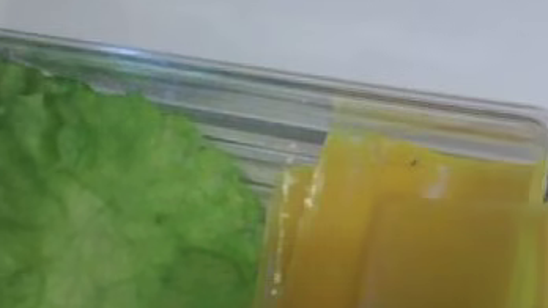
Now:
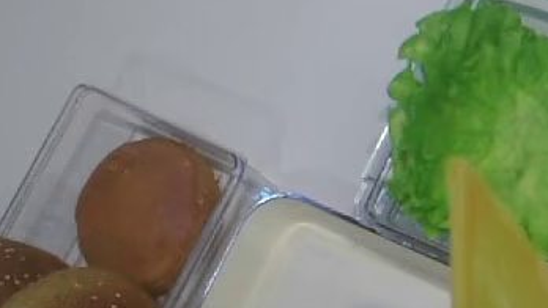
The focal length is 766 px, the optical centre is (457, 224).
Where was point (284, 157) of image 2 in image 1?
out of view
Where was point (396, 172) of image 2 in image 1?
out of view
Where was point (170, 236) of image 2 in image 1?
out of view
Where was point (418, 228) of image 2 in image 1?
out of view
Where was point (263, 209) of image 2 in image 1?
out of view
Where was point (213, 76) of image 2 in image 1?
out of view
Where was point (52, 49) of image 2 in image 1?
out of view
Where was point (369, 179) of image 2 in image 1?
out of view
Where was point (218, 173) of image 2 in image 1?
out of view
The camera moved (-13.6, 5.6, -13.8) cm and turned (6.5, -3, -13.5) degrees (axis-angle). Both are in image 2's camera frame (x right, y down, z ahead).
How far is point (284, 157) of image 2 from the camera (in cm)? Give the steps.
Same point in image 1: out of view, so can't triangulate
Estimated depth ≈ 46.2 cm
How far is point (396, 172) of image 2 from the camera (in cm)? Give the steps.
Same point in image 1: out of view, so can't triangulate
Estimated depth ≈ 35.1 cm
